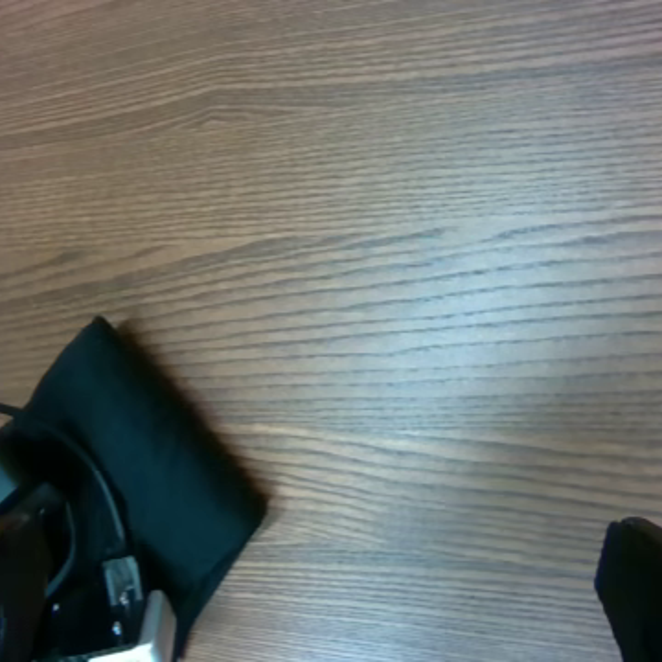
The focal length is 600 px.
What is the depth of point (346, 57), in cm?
36.9
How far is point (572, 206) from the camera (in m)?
0.33
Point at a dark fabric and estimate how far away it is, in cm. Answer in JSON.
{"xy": [109, 398], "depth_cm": 38.6}
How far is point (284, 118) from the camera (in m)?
0.38
